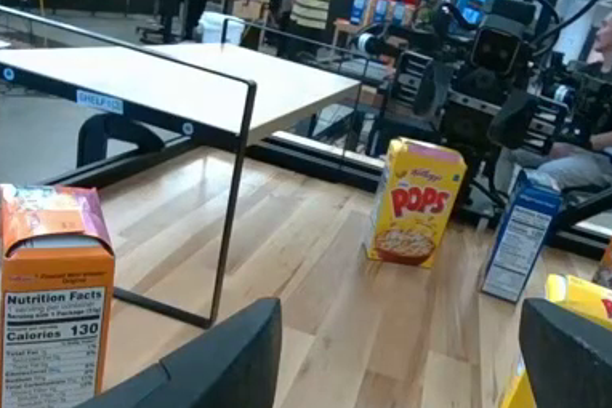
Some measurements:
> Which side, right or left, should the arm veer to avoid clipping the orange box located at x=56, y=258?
right
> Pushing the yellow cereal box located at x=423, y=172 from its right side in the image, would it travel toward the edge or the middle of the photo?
the middle
